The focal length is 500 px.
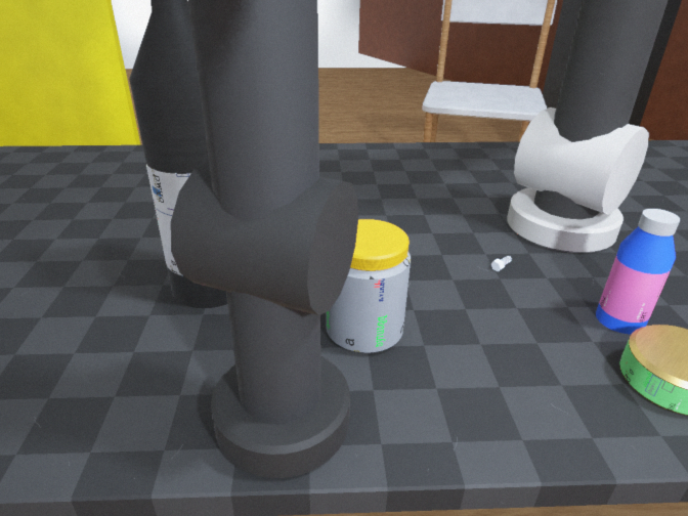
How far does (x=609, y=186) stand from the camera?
59.7 cm

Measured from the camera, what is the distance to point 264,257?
27.4 cm

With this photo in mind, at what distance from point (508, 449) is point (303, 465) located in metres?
0.160

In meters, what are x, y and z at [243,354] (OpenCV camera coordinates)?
(-0.069, 0.066, 0.338)

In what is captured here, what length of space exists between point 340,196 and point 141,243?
17.57 inches

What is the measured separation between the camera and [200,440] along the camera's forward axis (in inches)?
15.39

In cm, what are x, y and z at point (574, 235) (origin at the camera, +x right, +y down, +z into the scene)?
(28.9, -2.8, 63.3)

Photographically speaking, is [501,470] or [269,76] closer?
[269,76]

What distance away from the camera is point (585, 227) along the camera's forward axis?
634 millimetres

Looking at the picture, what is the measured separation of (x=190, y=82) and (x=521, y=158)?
43.0 centimetres

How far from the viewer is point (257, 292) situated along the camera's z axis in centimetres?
29.2

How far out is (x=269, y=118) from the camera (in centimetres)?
24.7

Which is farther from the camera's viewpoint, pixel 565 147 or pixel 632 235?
pixel 565 147

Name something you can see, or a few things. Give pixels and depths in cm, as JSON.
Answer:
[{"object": "jar", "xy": [373, 291], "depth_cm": 43.5}, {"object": "bottle", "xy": [639, 272], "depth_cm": 47.9}, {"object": "can", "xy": [681, 371], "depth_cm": 42.1}]

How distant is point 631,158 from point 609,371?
0.283 metres

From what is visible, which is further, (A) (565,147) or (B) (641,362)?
(A) (565,147)

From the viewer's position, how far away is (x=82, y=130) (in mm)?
1442

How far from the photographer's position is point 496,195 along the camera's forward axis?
2.617 feet
